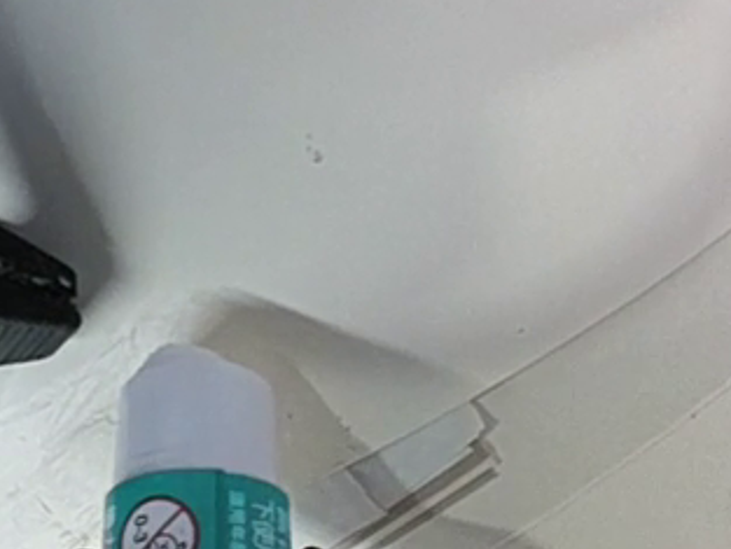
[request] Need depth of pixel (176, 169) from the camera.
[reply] 104 millimetres
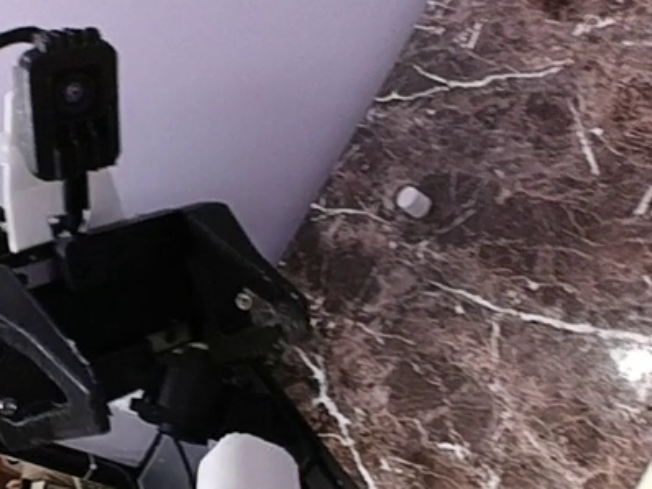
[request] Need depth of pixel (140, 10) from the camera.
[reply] 601 millimetres
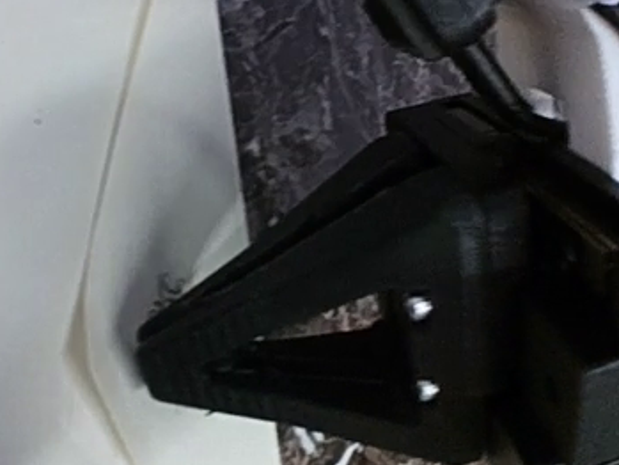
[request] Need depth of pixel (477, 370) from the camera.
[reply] 121 millimetres
